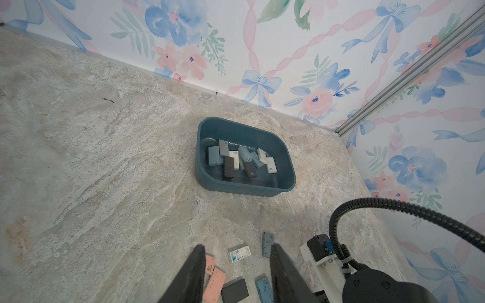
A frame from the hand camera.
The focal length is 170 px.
Operator: Scanning the image from left to right, would you reach the dark grey eraser at 223,143 after or before the gripper?
[A] before
[B] after
Robot: [A]
Operator: Which direction, left or right, do you sweep the dark grey eraser at 223,143 to get it closer to the gripper, as the camera sees it?
[A] left
[B] right
Robot: [B]
